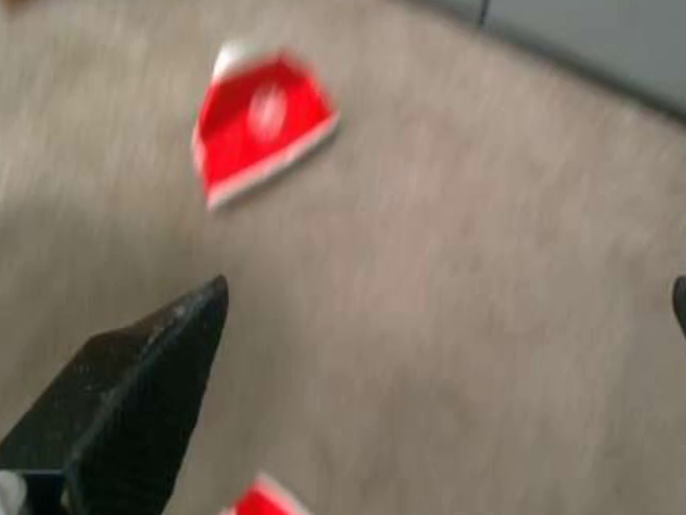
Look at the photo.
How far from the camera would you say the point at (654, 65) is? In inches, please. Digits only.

24.3

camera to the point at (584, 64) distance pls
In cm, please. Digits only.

67.4

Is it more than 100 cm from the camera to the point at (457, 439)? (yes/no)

no

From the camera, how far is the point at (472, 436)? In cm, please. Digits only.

43.6

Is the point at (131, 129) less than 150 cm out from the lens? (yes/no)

yes

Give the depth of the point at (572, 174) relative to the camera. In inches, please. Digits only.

23.5

